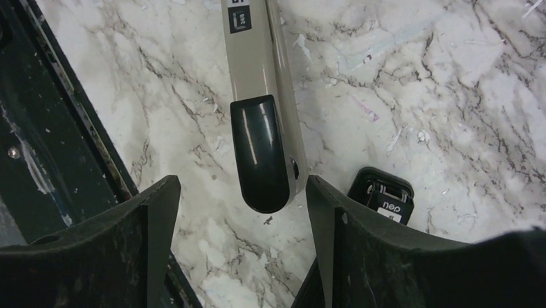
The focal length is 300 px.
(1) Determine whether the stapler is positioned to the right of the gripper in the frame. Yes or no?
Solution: yes
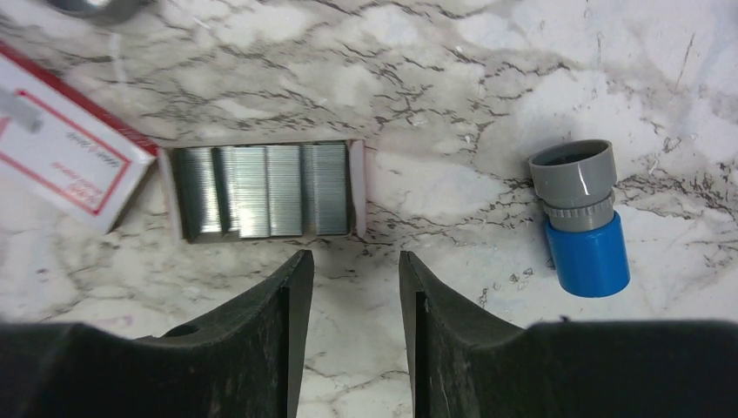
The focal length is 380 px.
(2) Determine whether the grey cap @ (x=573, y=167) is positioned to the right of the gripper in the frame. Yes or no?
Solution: yes
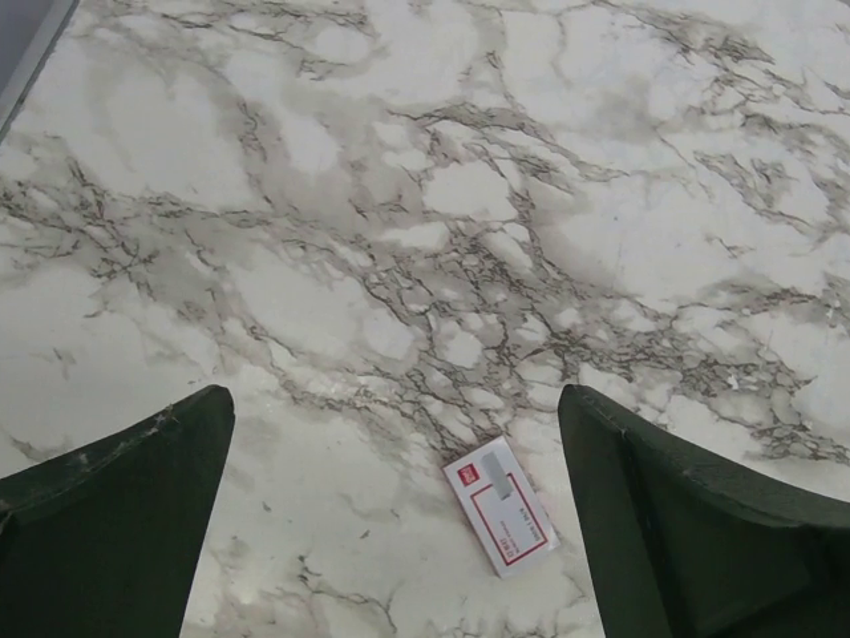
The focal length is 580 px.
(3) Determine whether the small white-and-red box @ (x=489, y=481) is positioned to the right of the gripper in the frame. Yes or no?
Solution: yes
